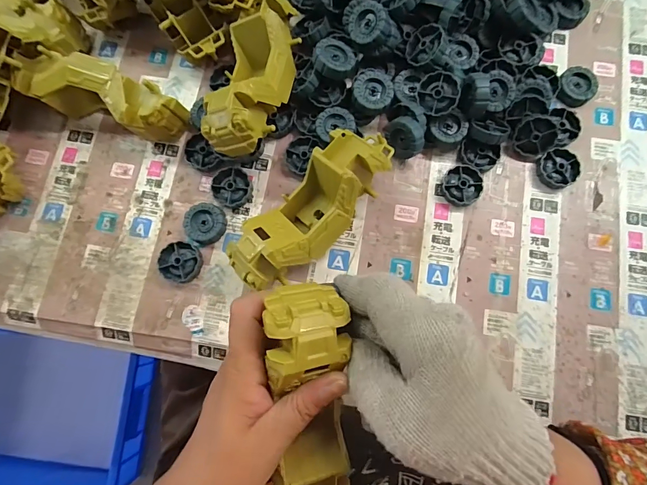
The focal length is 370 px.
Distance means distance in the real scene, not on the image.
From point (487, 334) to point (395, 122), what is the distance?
21.6cm

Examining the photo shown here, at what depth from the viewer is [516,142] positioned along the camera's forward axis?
1.182ft

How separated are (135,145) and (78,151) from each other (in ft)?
0.203

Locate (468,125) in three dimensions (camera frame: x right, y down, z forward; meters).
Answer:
(0.141, -0.113, 0.351)

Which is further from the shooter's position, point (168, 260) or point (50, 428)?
point (50, 428)

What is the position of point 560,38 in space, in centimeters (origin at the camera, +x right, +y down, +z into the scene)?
(25.9, -22.2, 38.9)

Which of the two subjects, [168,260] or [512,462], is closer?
[512,462]

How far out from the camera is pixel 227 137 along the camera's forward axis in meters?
0.325

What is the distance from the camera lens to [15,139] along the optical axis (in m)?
0.421

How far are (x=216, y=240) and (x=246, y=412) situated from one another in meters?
0.182

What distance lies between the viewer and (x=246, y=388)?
0.761 feet

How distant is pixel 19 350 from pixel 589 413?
1338 millimetres

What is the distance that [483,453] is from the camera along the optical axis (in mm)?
189

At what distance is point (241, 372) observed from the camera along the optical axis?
233mm

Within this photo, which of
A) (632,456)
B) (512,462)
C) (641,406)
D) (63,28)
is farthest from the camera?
(63,28)

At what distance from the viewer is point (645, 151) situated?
35.8 centimetres

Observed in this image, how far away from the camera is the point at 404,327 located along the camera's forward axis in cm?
20.5

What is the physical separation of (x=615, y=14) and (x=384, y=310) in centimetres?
44.1

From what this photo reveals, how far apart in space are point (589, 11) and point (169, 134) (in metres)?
0.467

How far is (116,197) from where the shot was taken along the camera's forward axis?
39.3cm

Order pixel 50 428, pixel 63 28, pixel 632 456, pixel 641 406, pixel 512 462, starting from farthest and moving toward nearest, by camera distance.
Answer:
pixel 50 428
pixel 63 28
pixel 641 406
pixel 632 456
pixel 512 462

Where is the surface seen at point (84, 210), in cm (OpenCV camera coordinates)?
(-24.0, -3.2, 39.5)
